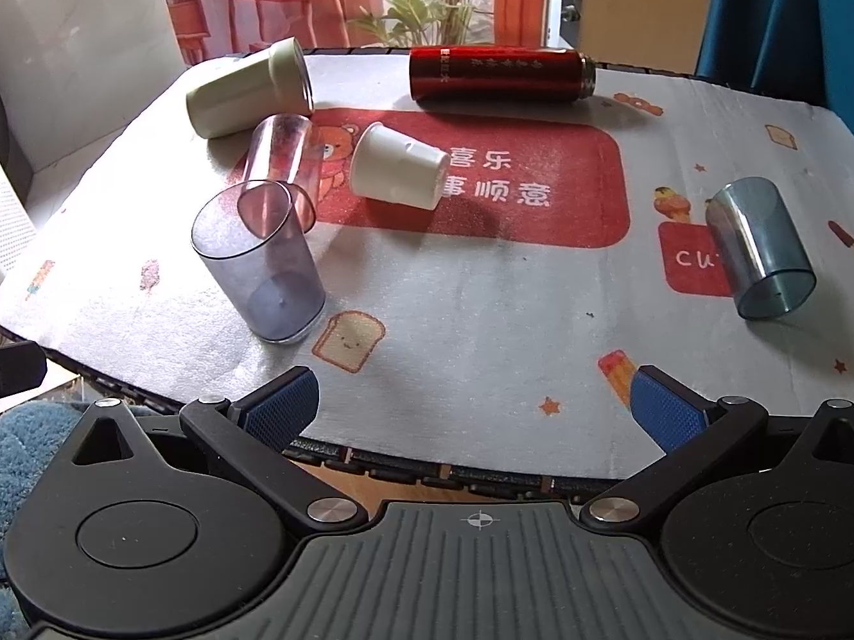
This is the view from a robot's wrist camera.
**Question:** So that the arms' paths don't cross, which object should the left-hand arm in the image handle, the red flask seen at (501, 73) or the blue-grey cup seen at (758, 248)?
**Answer:** The red flask

**Question:** When shrinking the frame from the left edge only, which survives the crop longest, the small white cup seen at (398, 171) or the blue-grey cup seen at (758, 248)?
**Answer:** The blue-grey cup

**Question:** Suppose scene points in front of the lens get negative z values. Which object's z is the maximum of the two, the red flask seen at (501, 73) or the blue-grey cup seen at (758, 248)?
**Answer:** The blue-grey cup

